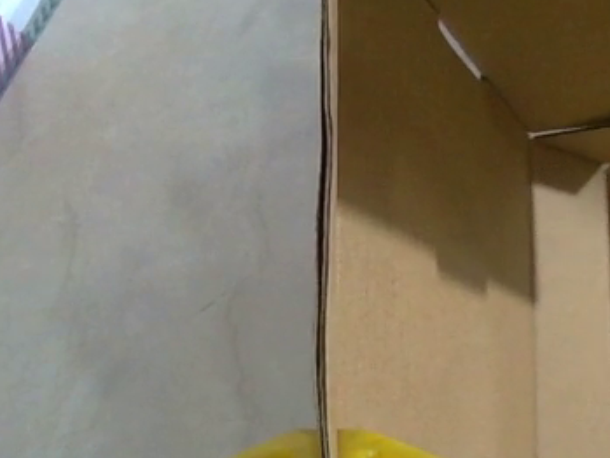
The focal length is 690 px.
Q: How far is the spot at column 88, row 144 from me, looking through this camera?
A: 46.1 cm
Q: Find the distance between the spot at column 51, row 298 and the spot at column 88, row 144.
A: 10.6 cm
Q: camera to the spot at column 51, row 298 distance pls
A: 42.4 cm
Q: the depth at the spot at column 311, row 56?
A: 41.0 cm
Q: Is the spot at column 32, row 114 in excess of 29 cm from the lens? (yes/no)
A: yes
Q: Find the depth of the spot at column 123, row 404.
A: 37.4 cm
